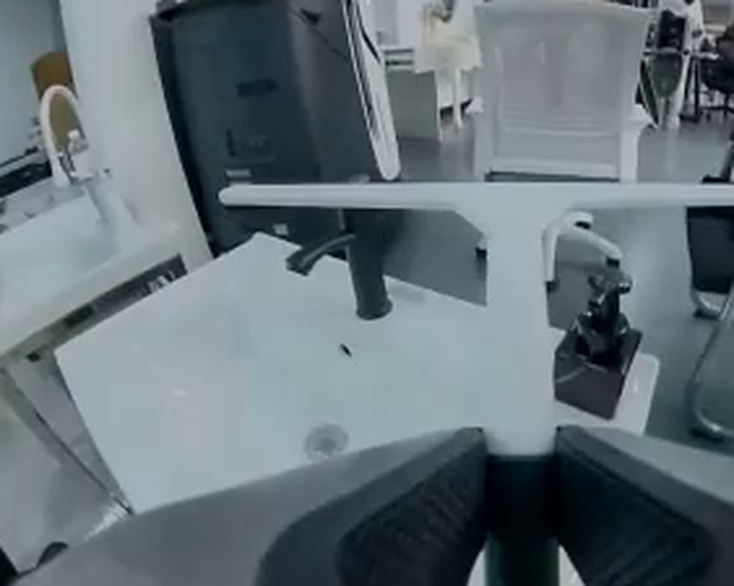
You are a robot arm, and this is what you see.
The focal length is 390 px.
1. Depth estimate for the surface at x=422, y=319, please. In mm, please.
The depth is 491 mm.
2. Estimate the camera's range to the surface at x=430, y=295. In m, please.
Looks like 0.513 m.
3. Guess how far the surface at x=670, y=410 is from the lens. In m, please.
Roughly 0.763 m from the viewpoint.
